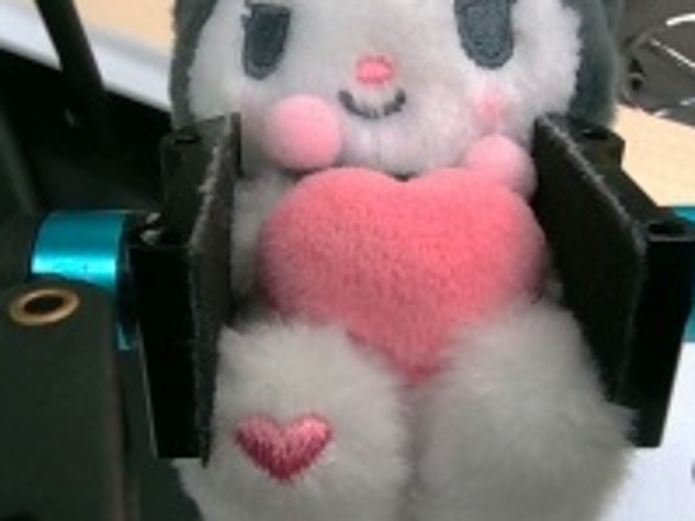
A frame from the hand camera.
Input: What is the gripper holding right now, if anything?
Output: It is holding a soft plush toy between its two black jaws.
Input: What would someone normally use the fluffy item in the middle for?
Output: Cuddling, play or decoration
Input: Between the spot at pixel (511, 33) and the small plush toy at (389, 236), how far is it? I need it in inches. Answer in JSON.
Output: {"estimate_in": 1.8}
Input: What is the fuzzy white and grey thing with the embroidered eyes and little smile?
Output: A plush toy
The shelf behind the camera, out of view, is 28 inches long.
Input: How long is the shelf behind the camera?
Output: 28 inches
